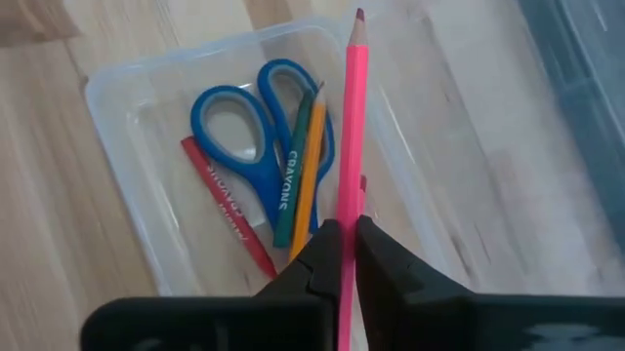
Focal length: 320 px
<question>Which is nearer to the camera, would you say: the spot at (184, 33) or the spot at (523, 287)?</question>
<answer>spot at (184, 33)</answer>
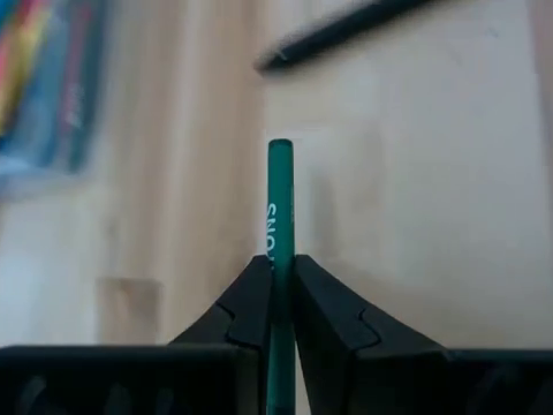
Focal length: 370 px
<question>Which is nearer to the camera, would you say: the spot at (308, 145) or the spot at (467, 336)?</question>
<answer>spot at (467, 336)</answer>
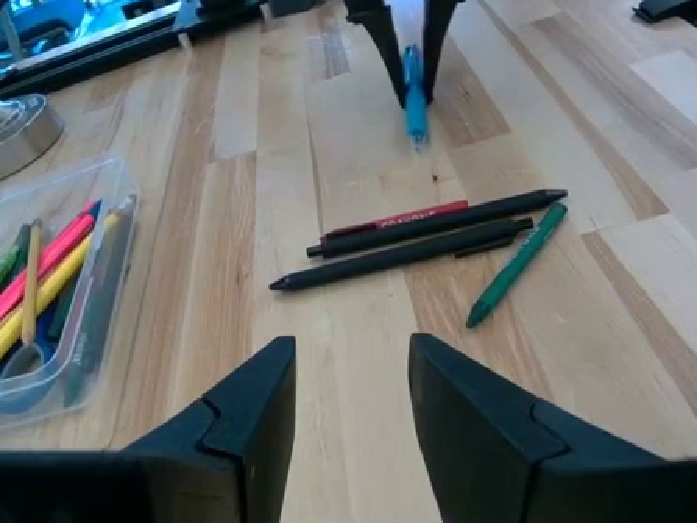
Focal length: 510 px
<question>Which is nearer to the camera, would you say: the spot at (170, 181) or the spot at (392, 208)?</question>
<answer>spot at (392, 208)</answer>
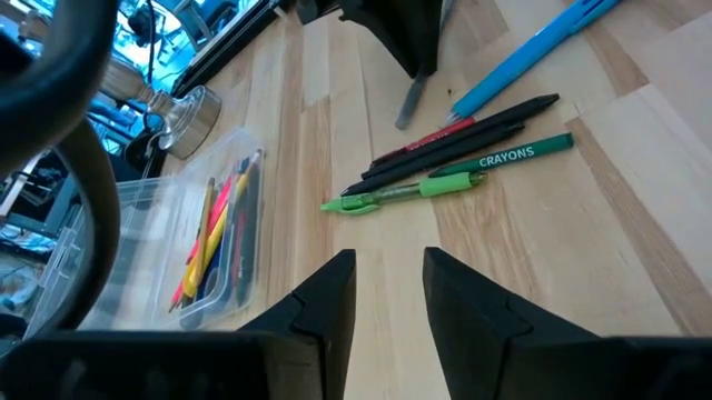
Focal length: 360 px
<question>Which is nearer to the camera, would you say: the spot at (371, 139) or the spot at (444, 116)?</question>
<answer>spot at (444, 116)</answer>
